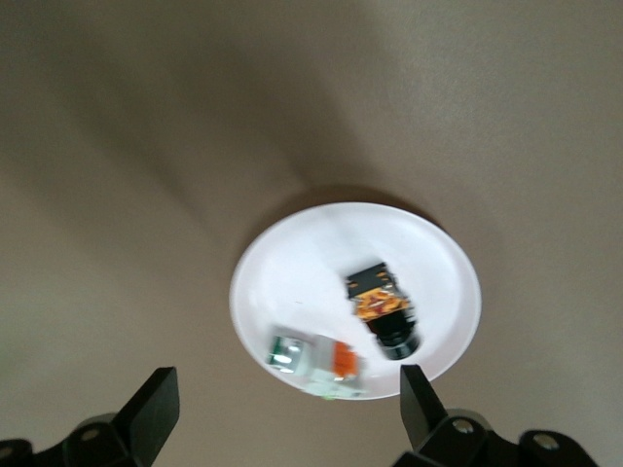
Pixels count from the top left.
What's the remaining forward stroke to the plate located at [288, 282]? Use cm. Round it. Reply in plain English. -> About 13 cm, forward only.
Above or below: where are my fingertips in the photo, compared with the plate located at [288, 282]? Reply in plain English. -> In the photo, the fingertips are below the plate located at [288, 282].
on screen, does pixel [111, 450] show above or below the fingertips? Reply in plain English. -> In the picture, pixel [111, 450] is below the fingertips.
